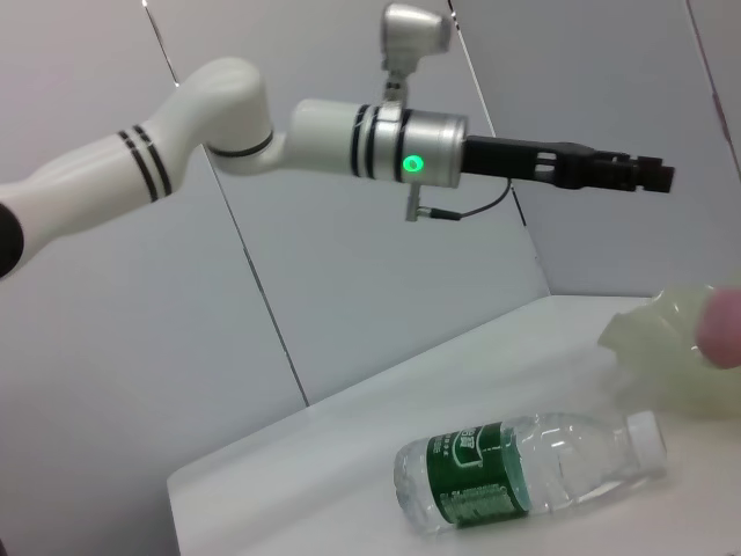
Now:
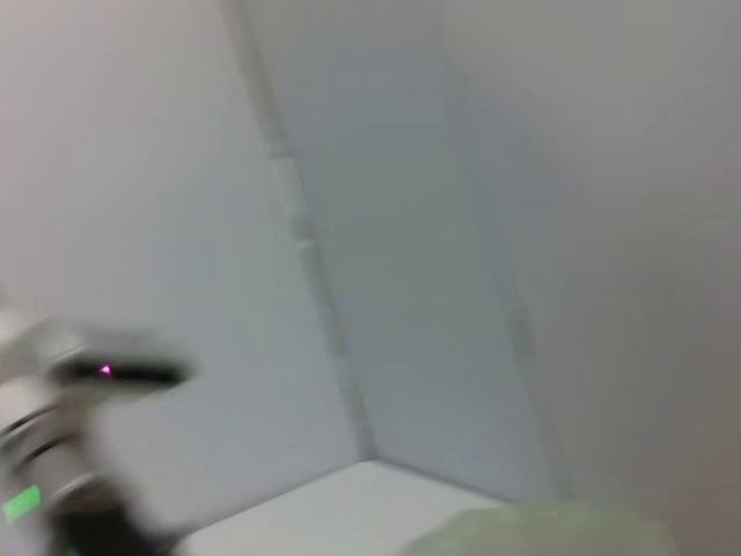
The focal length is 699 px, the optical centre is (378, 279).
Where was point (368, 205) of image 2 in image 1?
[554, 21]
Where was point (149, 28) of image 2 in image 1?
out of view
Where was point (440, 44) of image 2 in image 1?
out of view
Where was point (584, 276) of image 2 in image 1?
out of view
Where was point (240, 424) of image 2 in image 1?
[442, 264]
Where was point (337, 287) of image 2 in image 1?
[523, 121]
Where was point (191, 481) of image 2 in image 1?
[406, 316]
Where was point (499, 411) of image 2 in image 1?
[713, 200]
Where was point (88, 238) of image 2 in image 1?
[292, 102]
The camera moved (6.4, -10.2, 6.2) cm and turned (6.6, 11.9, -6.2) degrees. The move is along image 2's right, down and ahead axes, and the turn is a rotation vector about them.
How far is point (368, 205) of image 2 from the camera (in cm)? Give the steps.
In image 1: (554, 21)
Lens distortion: small
Corrected for the turn = (554, 21) rotated by (-6.6, -11.9, 6.2) degrees = (423, 127)
Disparity in y = 127 - 205 = -78 px
Pixels from centre = 127 - 279 = -152 px
Depth = (focal length * move down - pixels from centre * move ahead) / disparity = (699 * (-10.2) - (-152) * 6.2) / (-78) = (-7129.8 - (-942.4)) / (-78) = -6187.4 / (-78) = 79.3 cm
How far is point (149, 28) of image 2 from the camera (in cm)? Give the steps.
In image 1: out of view, so can't triangulate
Depth: about 90.5 cm
